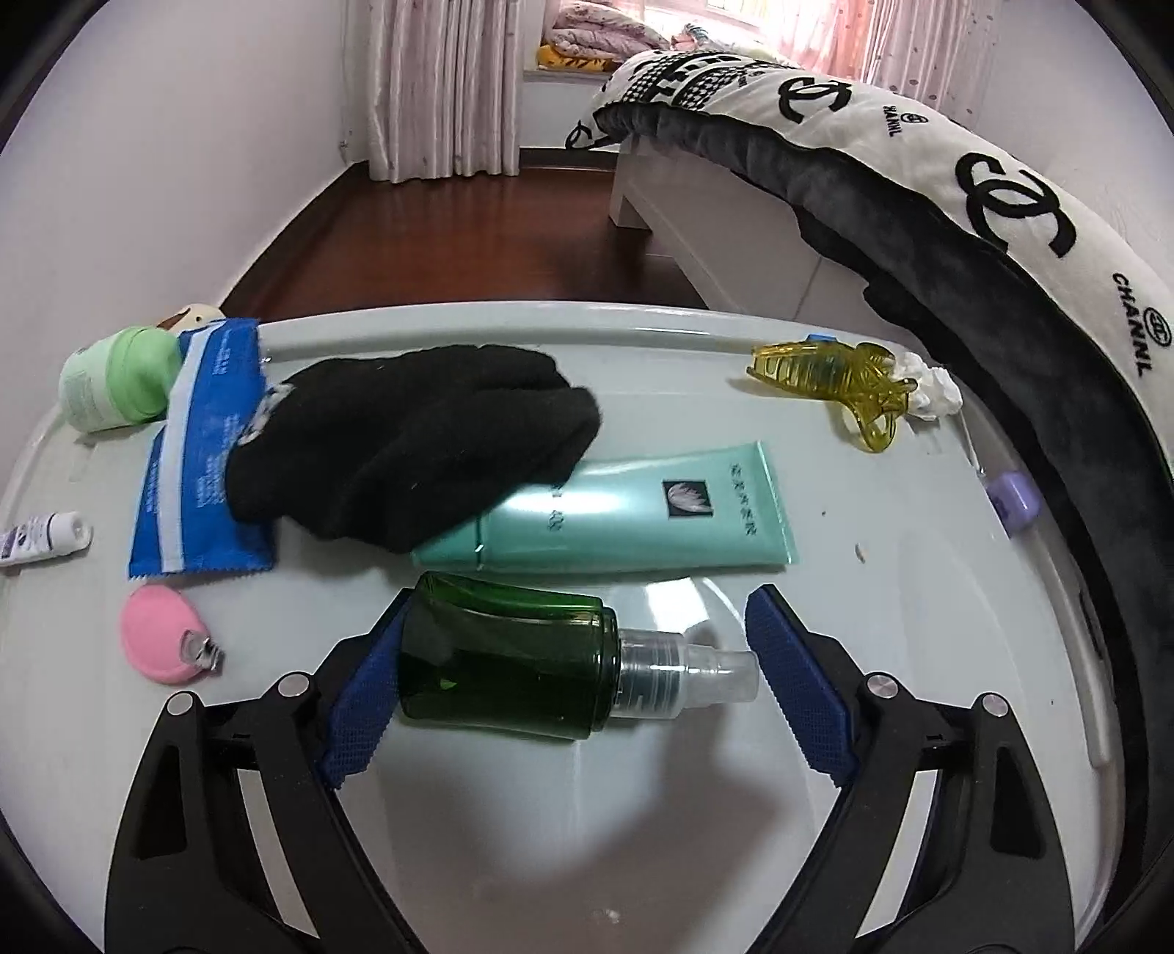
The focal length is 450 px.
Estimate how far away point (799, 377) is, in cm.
19.3
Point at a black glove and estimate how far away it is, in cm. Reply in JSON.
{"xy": [425, 439], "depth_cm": 10.4}
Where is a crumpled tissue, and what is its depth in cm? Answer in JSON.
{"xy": [931, 389], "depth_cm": 18.7}
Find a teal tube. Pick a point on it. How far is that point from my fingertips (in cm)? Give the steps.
Where the fingertips would meet: at (589, 594), depth ≈ 13.1 cm
Teal tube: at (632, 514), depth ≈ 11.9 cm
Forward = object depth - fingertip depth = 11.9 - 13.1 = -1.2 cm
Right of the fingertips ≈ 1.1 cm
Down from the fingertips ≈ -2.5 cm
Total distance = √(forward² + right² + down²) = √((-1.2)² + 1.1² + (-2.5)²) = 3.0 cm
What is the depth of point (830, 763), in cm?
6.1
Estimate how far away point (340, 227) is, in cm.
112.2
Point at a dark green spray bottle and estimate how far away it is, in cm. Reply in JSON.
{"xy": [506, 668], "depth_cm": 8.9}
